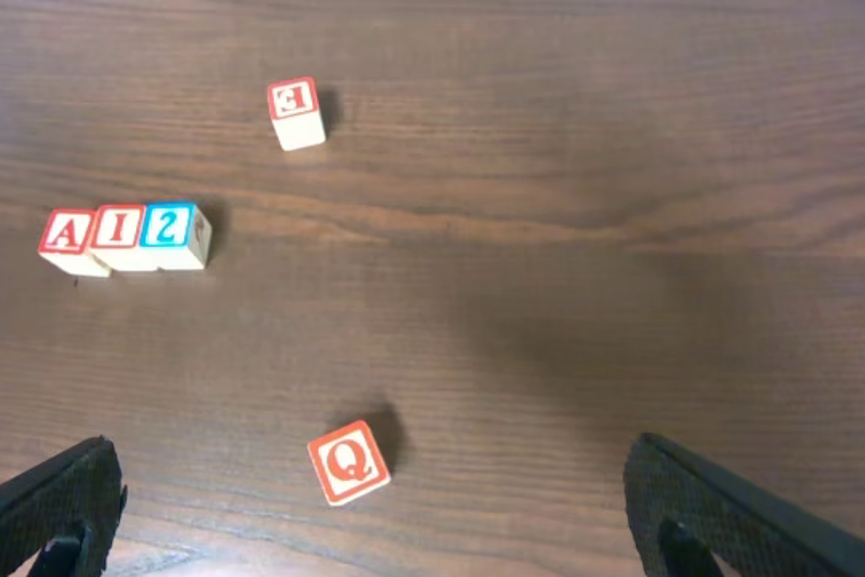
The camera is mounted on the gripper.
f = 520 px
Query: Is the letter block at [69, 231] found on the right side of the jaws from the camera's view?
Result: No
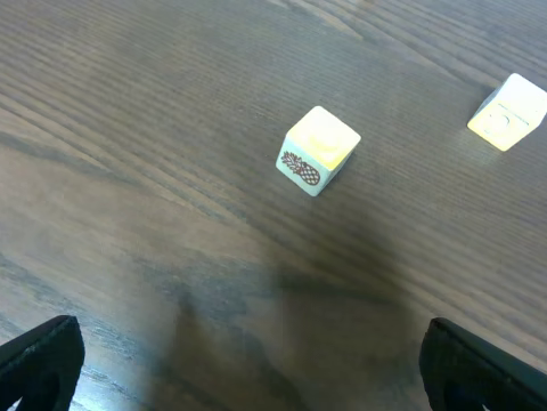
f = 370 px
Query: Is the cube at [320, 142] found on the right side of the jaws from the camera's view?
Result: Yes
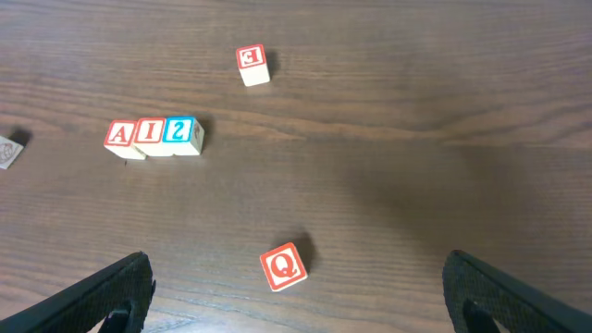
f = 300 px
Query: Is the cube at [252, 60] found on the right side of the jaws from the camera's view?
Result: No
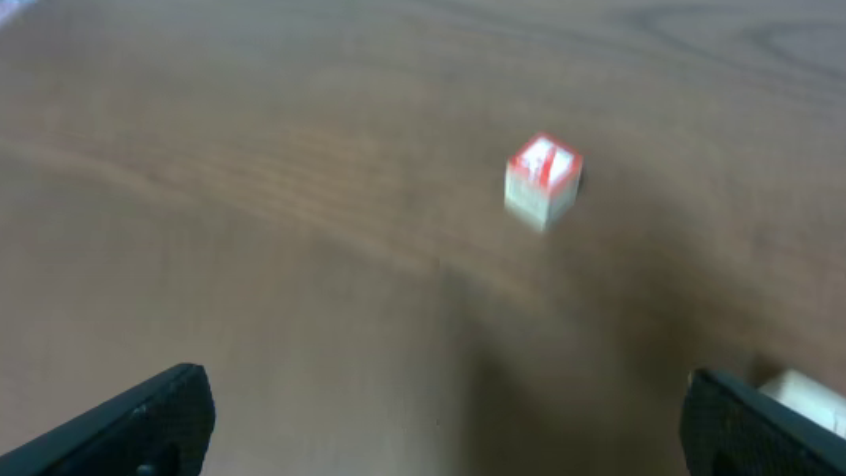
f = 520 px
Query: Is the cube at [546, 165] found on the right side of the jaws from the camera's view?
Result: Yes
